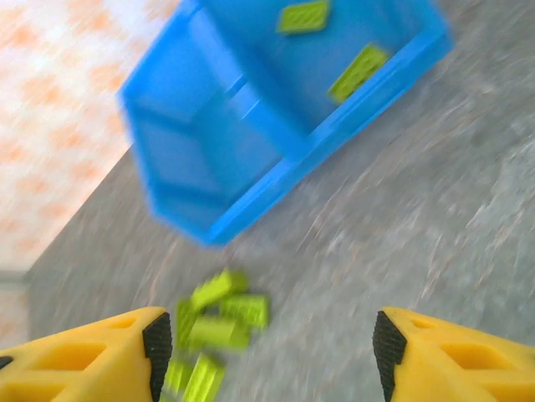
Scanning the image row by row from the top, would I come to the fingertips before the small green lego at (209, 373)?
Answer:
Yes.
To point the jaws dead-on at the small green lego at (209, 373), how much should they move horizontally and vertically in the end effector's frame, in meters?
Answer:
Left by 0.071 meters / down by 0.270 meters.
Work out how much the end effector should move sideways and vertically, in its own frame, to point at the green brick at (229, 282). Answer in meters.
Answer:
Left by 0.047 meters / down by 0.172 meters.
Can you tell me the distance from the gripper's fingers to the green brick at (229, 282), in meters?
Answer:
0.281 meters.
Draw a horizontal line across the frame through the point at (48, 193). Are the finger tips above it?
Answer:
No.
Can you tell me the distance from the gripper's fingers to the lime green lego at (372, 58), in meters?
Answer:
0.305 meters.
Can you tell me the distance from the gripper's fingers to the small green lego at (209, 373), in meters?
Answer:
0.332 meters.
